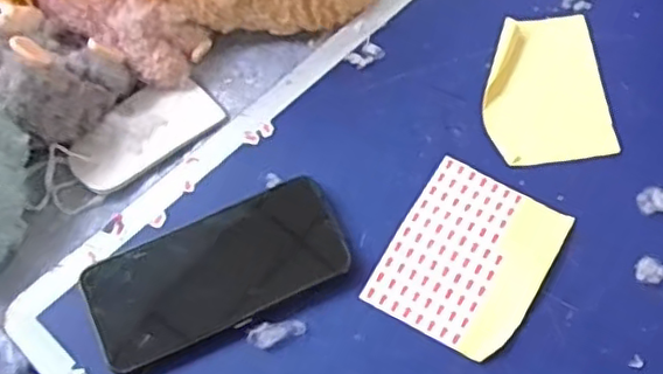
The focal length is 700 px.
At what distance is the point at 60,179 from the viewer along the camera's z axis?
1.810ft

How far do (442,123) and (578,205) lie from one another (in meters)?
0.11

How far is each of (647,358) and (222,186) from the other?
30.7cm

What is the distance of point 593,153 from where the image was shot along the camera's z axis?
1.609ft

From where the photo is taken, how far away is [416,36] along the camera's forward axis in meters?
0.54

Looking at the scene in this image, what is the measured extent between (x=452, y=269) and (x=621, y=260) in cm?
11.4

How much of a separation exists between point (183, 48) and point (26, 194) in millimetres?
159

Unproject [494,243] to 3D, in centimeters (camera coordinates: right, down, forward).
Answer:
(11.1, 3.8, 46.4)

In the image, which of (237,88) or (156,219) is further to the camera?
(237,88)

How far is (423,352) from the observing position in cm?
44.0

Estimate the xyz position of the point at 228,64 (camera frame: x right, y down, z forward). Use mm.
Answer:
(-78, -94, 580)

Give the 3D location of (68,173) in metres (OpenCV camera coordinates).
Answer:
(-0.193, -0.008, 0.559)

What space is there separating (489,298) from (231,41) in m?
0.30

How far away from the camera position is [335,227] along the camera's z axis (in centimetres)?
47.4

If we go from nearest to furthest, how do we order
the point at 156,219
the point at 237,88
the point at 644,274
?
the point at 644,274
the point at 156,219
the point at 237,88

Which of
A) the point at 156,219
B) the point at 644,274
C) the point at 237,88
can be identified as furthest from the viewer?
the point at 237,88

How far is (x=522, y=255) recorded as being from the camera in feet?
1.50

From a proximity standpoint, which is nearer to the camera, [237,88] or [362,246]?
[362,246]

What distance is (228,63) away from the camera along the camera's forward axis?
58.1 centimetres

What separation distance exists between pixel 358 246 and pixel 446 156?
0.307ft

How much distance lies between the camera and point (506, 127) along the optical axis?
50.4cm

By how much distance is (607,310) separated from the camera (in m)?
0.44

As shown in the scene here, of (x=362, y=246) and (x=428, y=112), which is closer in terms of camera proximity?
(x=362, y=246)
